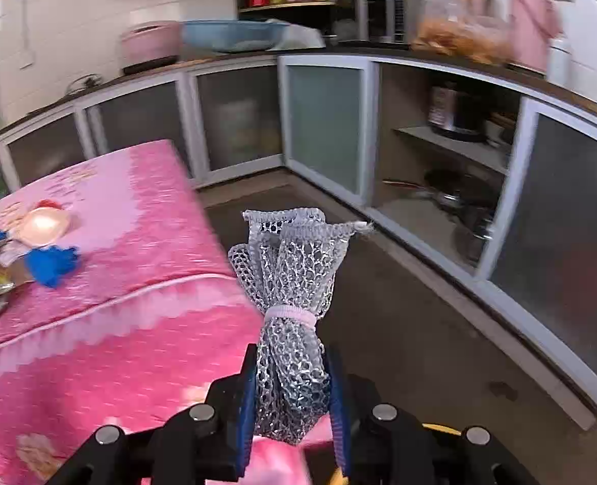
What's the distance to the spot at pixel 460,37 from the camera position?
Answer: roughly 58.8 cm
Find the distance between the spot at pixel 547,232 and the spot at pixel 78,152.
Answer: roughly 165.4 cm
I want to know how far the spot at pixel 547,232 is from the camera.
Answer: roughly 57.4 cm
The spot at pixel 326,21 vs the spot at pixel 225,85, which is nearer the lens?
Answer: the spot at pixel 225,85
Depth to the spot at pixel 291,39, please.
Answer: roughly 153.3 cm
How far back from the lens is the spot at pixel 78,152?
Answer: roughly 107.4 cm
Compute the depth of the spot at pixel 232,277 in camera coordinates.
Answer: roughly 32.8 cm
